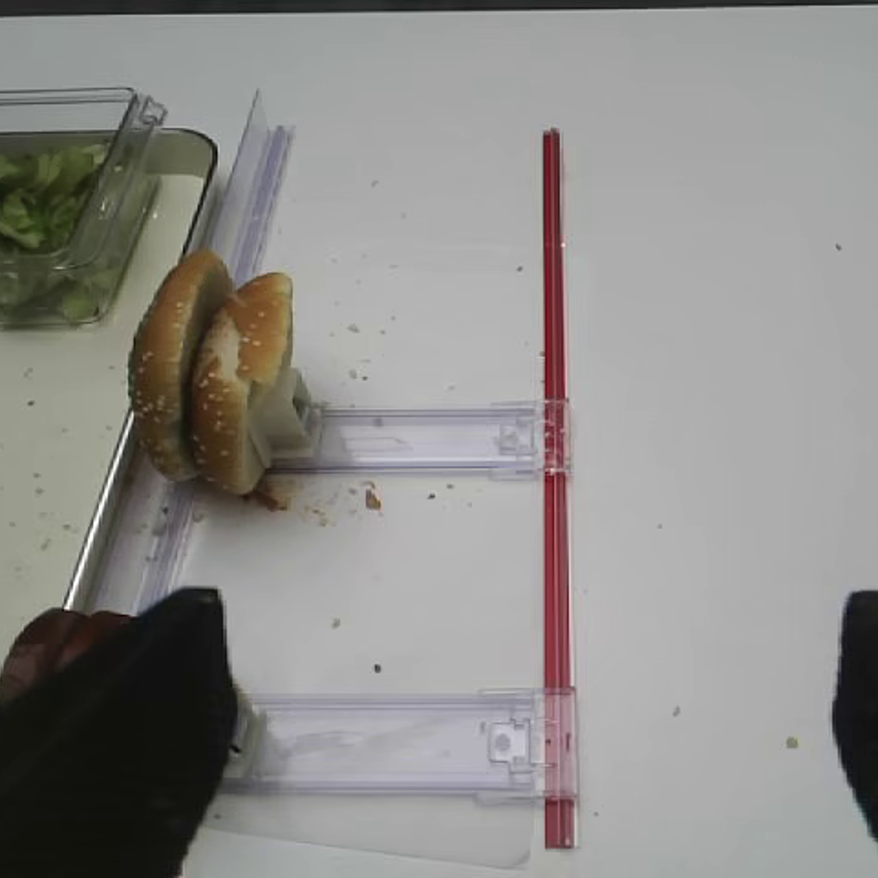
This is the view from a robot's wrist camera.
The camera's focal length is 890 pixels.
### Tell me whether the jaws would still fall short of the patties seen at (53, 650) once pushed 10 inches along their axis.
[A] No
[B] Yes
A

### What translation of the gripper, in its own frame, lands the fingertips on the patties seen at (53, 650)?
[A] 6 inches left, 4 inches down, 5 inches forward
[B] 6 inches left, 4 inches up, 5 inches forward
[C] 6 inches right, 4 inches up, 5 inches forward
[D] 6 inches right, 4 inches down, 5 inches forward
A

